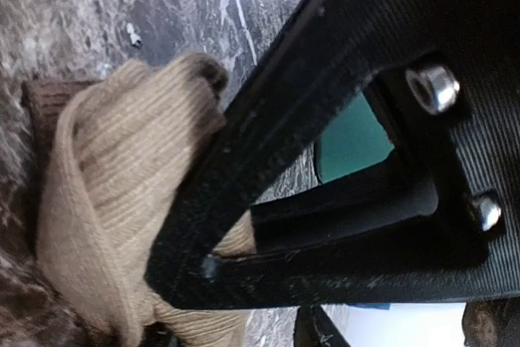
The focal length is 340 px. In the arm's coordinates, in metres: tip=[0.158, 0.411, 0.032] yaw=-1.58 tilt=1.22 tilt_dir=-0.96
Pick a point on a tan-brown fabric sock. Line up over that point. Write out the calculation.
Tan-brown fabric sock: at (130, 134)
Spot straight below the gripper: (169, 305)
Gap right in the image ~ -0.050 m
Gap up in the image ~ 0.048 m
Image right, in the arm's axes = (cos(yaw), sin(yaw)) = (cos(-1.58), sin(-1.58)) = (-0.009, -1.000)
Image up, in the arm's axes = (-sin(yaw), cos(yaw)) = (1.000, -0.009)
Move = gap right * image right + gap up * image up = -0.050 * (-0.009, -1.000) + 0.048 * (1.000, -0.009) = (0.048, 0.050) m
Target = tip + move = (0.158, 0.411) + (0.048, 0.050) = (0.206, 0.461) m
Length of the move = sqrt(0.048**2 + 0.050**2) = 0.069 m
Already lined up (within 0.02 m)? 0.069 >= 0.02, so no
